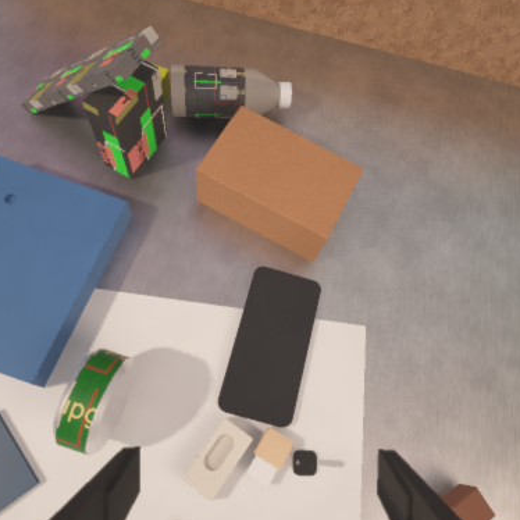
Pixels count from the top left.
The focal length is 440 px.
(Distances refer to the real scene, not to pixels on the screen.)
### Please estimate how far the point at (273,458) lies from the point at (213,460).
2.2 inches.

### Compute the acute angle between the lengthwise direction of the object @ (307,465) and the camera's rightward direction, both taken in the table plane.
3 deg.

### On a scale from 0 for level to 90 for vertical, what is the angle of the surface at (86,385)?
10 deg.

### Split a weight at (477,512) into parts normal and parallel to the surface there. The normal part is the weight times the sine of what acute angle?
90 deg.

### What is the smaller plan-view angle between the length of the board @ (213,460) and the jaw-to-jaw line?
55 deg.

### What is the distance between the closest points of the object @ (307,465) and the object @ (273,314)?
0.9 inches.

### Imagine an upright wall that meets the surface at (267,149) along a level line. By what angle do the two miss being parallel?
90 deg.

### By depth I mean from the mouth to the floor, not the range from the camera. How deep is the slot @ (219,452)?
0.2 inches.

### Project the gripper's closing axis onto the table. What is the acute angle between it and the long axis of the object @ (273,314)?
76 deg.

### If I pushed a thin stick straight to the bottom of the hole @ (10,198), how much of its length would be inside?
0.2 inches.

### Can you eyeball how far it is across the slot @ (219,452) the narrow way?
0.6 inches.

